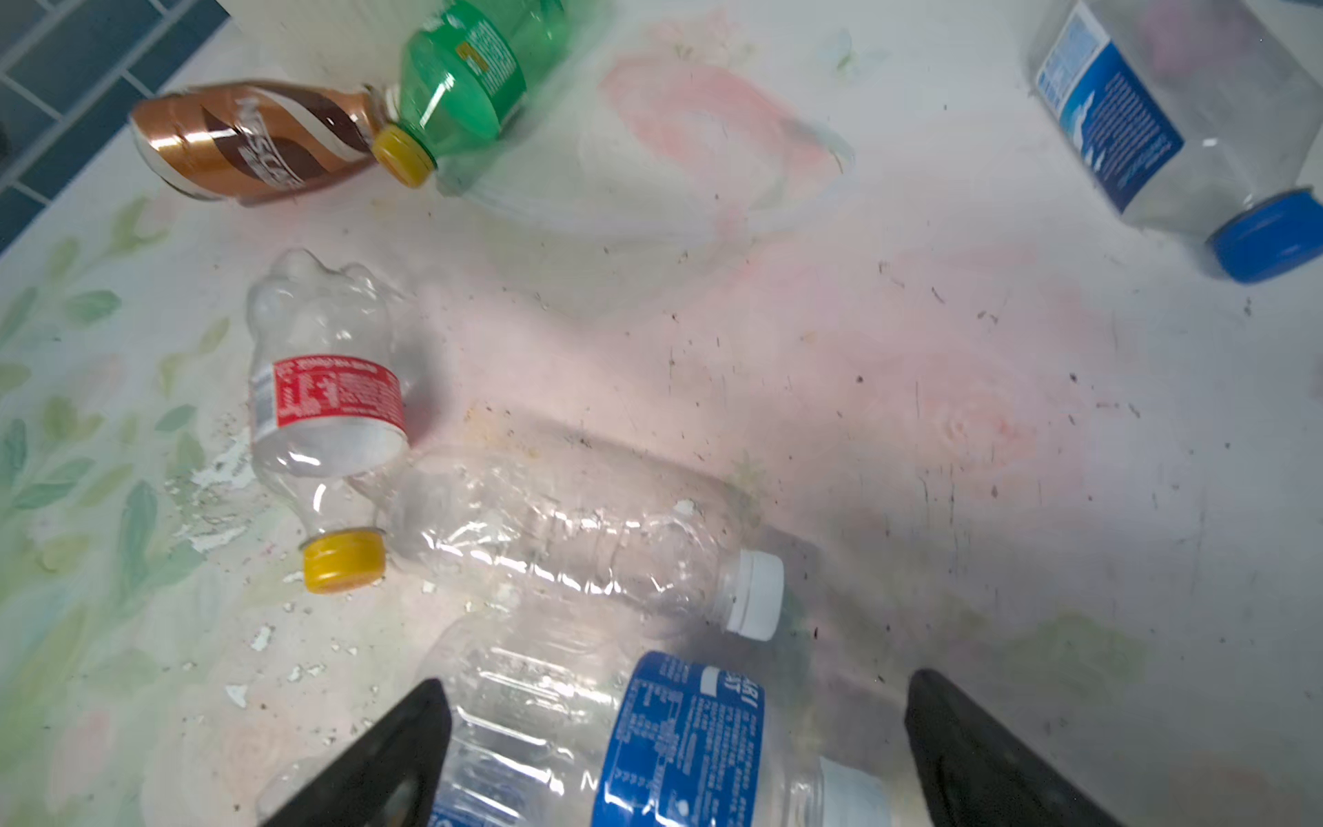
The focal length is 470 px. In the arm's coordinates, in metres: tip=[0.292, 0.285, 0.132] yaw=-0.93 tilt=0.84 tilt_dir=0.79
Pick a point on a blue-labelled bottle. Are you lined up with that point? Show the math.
Blue-labelled bottle: at (679, 744)
Going straight down, the gripper lands at: (703, 665)
Offset right in the picture ≈ -0.007 m
Offset up in the picture ≈ -0.019 m
Picture right, in the arm's axes = (cos(yaw), sin(yaw)) = (cos(-0.93), sin(-0.93)) = (0.598, -0.802)
Picture up, in the arm's axes = (-sin(yaw), cos(yaw)) = (0.802, 0.598)
Move = offset right × picture right + offset up × picture up = -0.007 × (0.598, -0.802) + (-0.019) × (0.802, 0.598) = (-0.019, -0.006) m
New position = tip + move = (0.292, 0.285) + (-0.019, -0.006) = (0.273, 0.279) m
Distance to move = √((-0.019)² + (-0.006)²) = 0.01992 m
Lined up (within 0.02 m)? 0.01992 < 0.02, so yes
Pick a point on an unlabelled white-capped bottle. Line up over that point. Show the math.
Unlabelled white-capped bottle: at (572, 544)
Going straight down, the gripper lands at: (703, 665)
Offset right in the picture ≈ -0.066 m
Offset up in the picture ≈ 0.047 m
Picture right, in the arm's axes = (cos(yaw), sin(yaw)) = (cos(-0.93), sin(-0.93)) = (0.598, -0.802)
Picture up, in the arm's axes = (-sin(yaw), cos(yaw)) = (0.802, 0.598)
Move = offset right × picture right + offset up × picture up = -0.066 × (0.598, -0.802) + 0.047 × (0.802, 0.598) = (-0.002, 0.081) m
New position = tip + move = (0.292, 0.285) + (-0.002, 0.081) = (0.290, 0.366) m
Distance to move = √((-0.002)² + 0.081²) = 0.081 m
Lined up before the move (within 0.02 m)? 0.081 ≥ 0.02, so no
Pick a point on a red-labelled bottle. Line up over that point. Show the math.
Red-labelled bottle: at (326, 400)
Going straight down, the gripper lands at: (703, 665)
Offset right in the picture ≈ -0.162 m
Offset up in the picture ≈ 0.100 m
Picture right, in the arm's axes = (cos(yaw), sin(yaw)) = (cos(-0.93), sin(-0.93)) = (0.598, -0.802)
Picture up, in the arm's axes = (-sin(yaw), cos(yaw)) = (0.802, 0.598)
Move = offset right × picture right + offset up × picture up = -0.162 × (0.598, -0.802) + 0.100 × (0.802, 0.598) = (-0.017, 0.190) m
New position = tip + move = (0.292, 0.285) + (-0.017, 0.190) = (0.275, 0.475) m
Distance to move = √((-0.017)² + 0.190²) = 0.191 m
Lined up before the move (within 0.02 m)? 0.191 ≥ 0.02, so no
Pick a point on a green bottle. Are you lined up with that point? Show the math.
Green bottle: at (466, 72)
Going straight down, the gripper lands at: (703, 665)
Offset right in the picture ≈ -0.126 m
Offset up in the picture ≈ 0.291 m
Picture right, in the arm's axes = (cos(yaw), sin(yaw)) = (cos(-0.93), sin(-0.93)) = (0.598, -0.802)
Picture up, in the arm's axes = (-sin(yaw), cos(yaw)) = (0.802, 0.598)
Move = offset right × picture right + offset up × picture up = -0.126 × (0.598, -0.802) + 0.291 × (0.802, 0.598) = (0.158, 0.275) m
New position = tip + move = (0.292, 0.285) + (0.158, 0.275) = (0.450, 0.560) m
Distance to move = √(0.158² + 0.275²) = 0.317 m
Lined up (within 0.02 m)? 0.317 ≥ 0.02, so no
